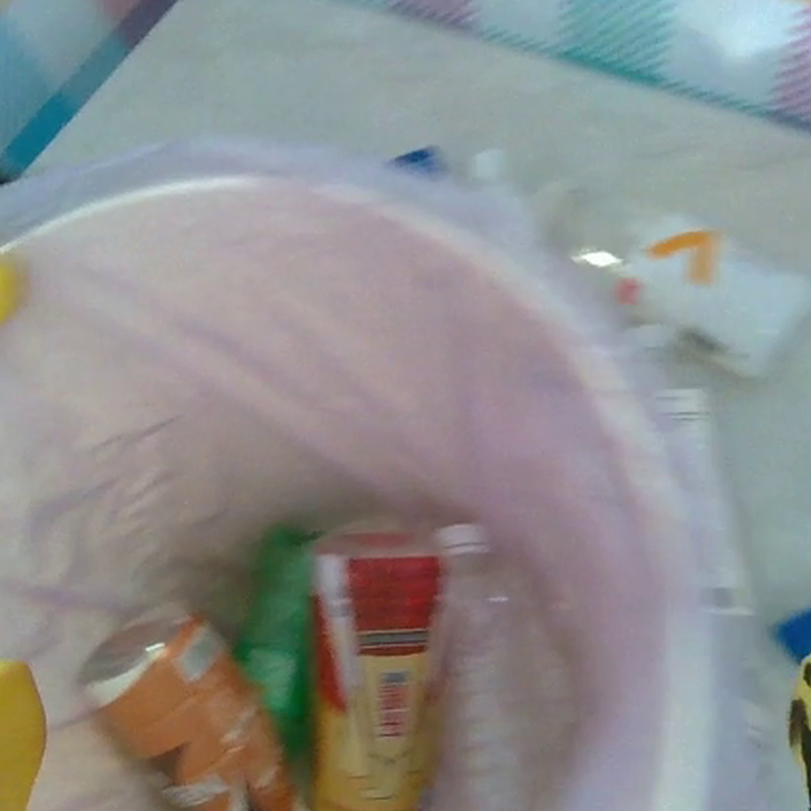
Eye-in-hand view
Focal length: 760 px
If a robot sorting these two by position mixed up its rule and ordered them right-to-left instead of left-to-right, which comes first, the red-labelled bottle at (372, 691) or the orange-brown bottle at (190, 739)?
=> The red-labelled bottle
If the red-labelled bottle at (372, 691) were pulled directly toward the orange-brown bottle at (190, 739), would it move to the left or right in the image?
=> Left
